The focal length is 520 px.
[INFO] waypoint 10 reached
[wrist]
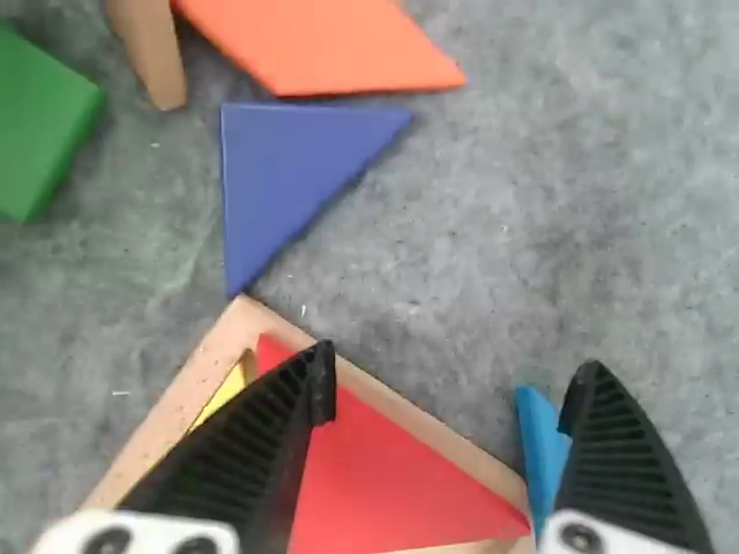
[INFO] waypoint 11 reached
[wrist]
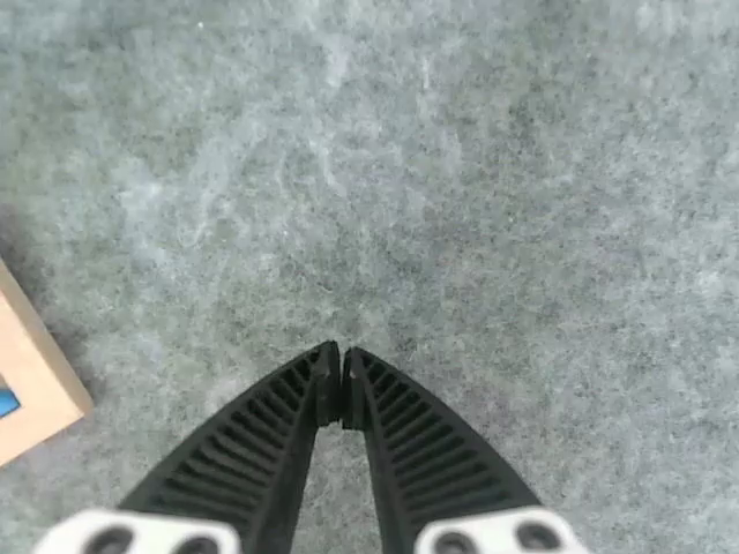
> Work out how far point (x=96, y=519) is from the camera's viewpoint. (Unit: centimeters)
Maybe 7.3cm.
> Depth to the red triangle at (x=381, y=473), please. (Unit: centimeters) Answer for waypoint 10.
15.1cm from the camera.
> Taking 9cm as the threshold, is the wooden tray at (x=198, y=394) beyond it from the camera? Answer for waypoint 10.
yes
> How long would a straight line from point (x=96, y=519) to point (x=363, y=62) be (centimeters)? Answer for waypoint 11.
~11.4cm
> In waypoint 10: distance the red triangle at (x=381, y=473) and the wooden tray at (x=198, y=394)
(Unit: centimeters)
About 5.7cm.
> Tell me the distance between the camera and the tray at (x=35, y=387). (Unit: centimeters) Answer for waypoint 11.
The tray at (x=35, y=387) sits about 12.3cm away.
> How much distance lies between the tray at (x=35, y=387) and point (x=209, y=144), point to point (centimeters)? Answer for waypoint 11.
Roughly 7.1cm in a straight line.
